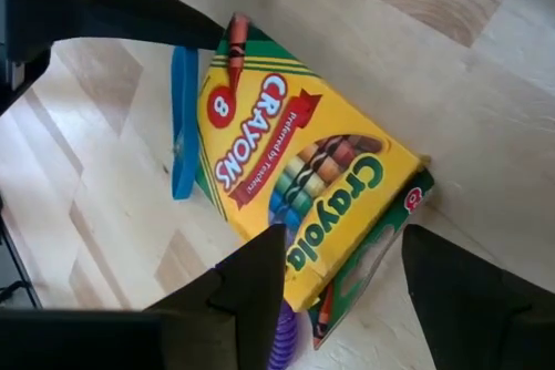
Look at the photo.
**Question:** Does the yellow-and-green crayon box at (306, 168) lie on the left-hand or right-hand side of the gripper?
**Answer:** left

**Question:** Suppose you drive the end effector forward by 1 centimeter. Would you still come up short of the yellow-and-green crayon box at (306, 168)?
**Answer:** yes

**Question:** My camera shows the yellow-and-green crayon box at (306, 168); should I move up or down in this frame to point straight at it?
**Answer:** up

